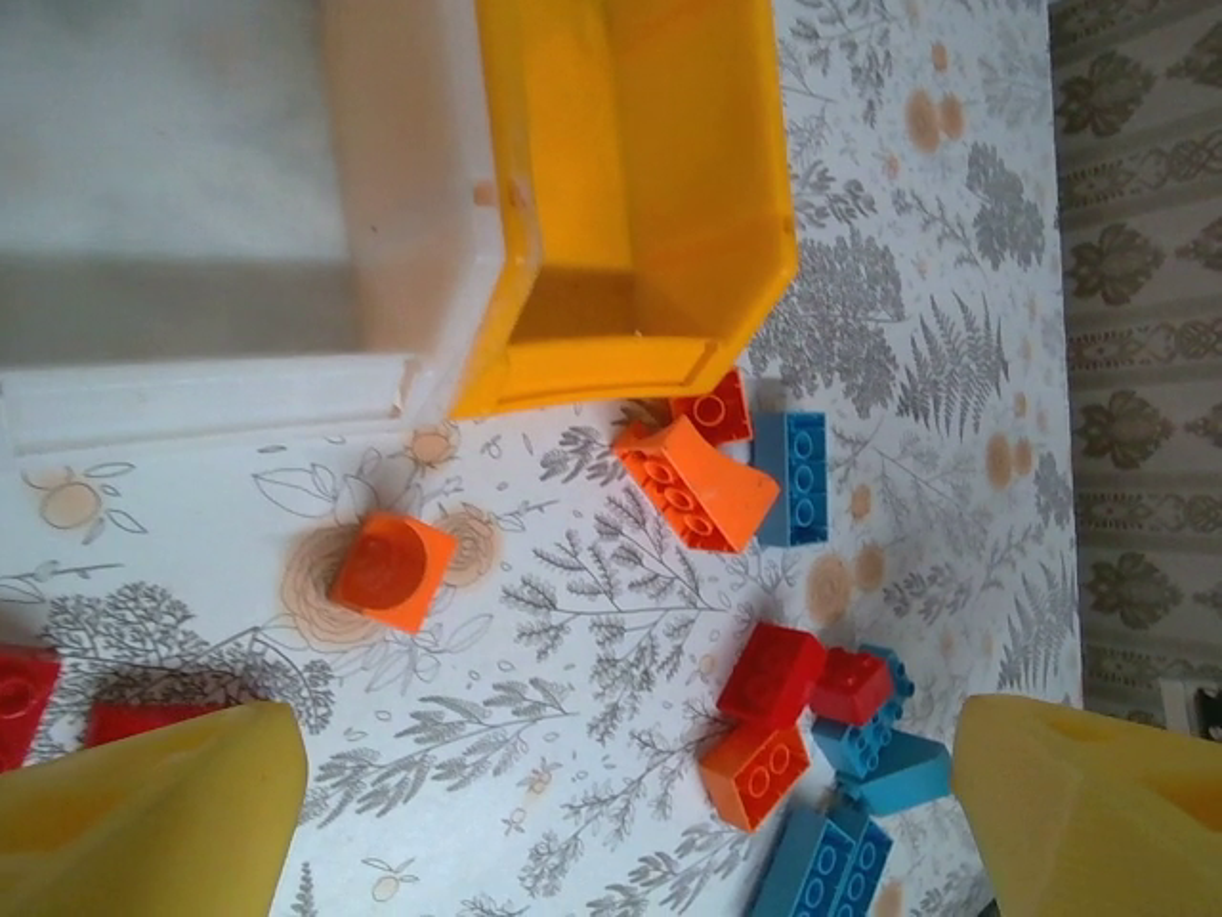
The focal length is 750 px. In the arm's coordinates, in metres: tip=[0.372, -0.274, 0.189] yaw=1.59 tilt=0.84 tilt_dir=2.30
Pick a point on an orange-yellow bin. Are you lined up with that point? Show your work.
Orange-yellow bin: pixel (631, 191)
Going straight down, the gripper lands at: (265, 603)
Error right in the image ≈ 0.137 m
Error up in the image ≈ 0.159 m
Image right, in the arm's axes = (cos(yaw), sin(yaw)) = (cos(1.59), sin(1.59)) = (-0.019, 1.000)
Image up, in the arm's axes = (-sin(yaw), cos(yaw)) = (-1.000, -0.019)
Move = error right × image right + error up × image up = 0.137 × (-0.019, 1.000) + 0.159 × (-1.000, -0.019) = (-0.162, 0.134) m
New position = tip + move = (0.372, -0.274) + (-0.162, 0.134) = (0.210, -0.140) m
Length of the move = √((-0.162)² + 0.134²) = 0.210 m
Lined up (within 0.02 m)? 0.210 ≥ 0.02, so no
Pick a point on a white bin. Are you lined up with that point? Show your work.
White bin: pixel (193, 191)
Going straight down, the gripper lands at: (265, 603)
Error right in the image ≈ -0.023 m
Error up in the image ≈ 0.119 m
Image right, in the arm's axes = (cos(yaw), sin(yaw)) = (cos(1.59), sin(1.59)) = (-0.019, 1.000)
Image up, in the arm's axes = (-sin(yaw), cos(yaw)) = (-1.000, -0.019)
Move = error right × image right + error up × image up = -0.023 × (-0.019, 1.000) + 0.119 × (-1.000, -0.019) = (-0.119, -0.025) m
New position = tip + move = (0.372, -0.274) + (-0.119, -0.025) = (0.253, -0.299) m
Length of the move = √((-0.119)² + (-0.025)²) = 0.122 m
Lined up (within 0.02 m)? 0.122 ≥ 0.02, so no
